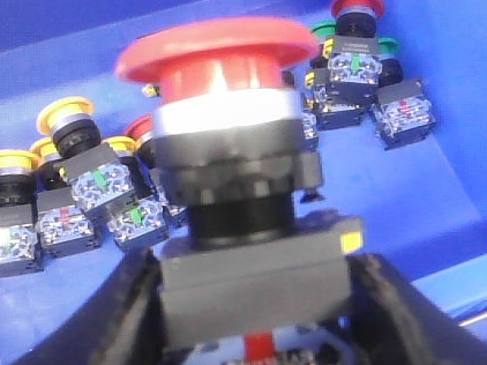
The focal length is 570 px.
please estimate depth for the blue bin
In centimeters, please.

42 centimeters

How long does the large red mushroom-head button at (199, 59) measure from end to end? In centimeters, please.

4 centimeters

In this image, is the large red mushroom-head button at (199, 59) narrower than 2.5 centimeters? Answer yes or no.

yes

